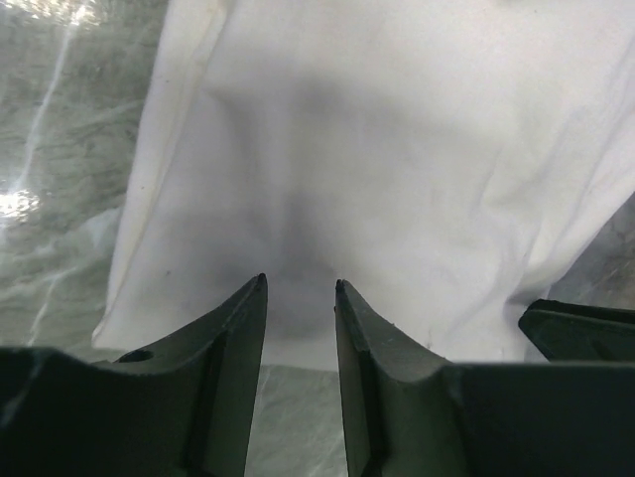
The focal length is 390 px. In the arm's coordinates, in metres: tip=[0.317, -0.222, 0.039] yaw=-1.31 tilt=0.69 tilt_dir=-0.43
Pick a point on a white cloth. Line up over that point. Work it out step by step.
White cloth: pixel (429, 153)
Spot straight below the gripper: (275, 262)
Offset right in the picture ~ 0.068 m
Offset up in the picture ~ 0.045 m
Picture right, in the arm's axes = (cos(yaw), sin(yaw)) = (cos(-1.31), sin(-1.31)) = (0.258, -0.966)
Picture up, in the arm's axes = (-sin(yaw), cos(yaw)) = (0.966, 0.258)
Move = offset right * picture right + offset up * picture up = 0.068 * (0.258, -0.966) + 0.045 * (0.966, 0.258) = (0.061, -0.054) m
New position = tip + move = (0.317, -0.222) + (0.061, -0.054) = (0.378, -0.276) m
Distance to move = sqrt(0.061**2 + (-0.054)**2) = 0.081 m
Lined up before moving (within 0.02 m)? 0.081 >= 0.02, so no
